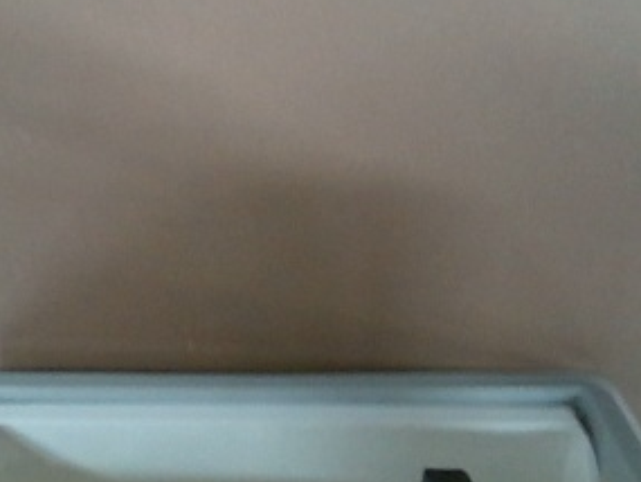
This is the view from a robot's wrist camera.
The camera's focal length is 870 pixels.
Question: Can you measure the spot at x=549, y=61 to the spot at x=619, y=230 in centimetres?
Answer: 7.6

Question: Quick one: depth of the spot at x=277, y=460 in centimetres?
Answer: 37.3

Question: i need the depth for the spot at x=576, y=233
Give it in centimetres.
Answer: 35.4

